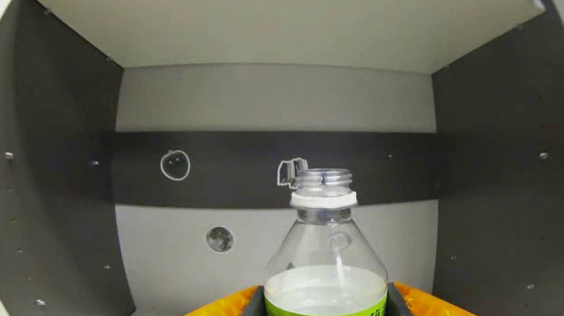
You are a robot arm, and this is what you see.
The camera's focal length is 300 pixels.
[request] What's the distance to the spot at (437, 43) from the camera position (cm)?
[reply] Around 29.8 cm
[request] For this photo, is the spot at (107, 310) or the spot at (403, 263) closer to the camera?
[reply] The spot at (107, 310)
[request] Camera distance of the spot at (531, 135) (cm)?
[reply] Around 21.4 cm
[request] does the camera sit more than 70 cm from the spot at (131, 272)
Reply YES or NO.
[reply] NO
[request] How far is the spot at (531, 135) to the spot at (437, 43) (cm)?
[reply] Around 17.3 cm
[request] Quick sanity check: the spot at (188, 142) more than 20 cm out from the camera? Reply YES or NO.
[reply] YES
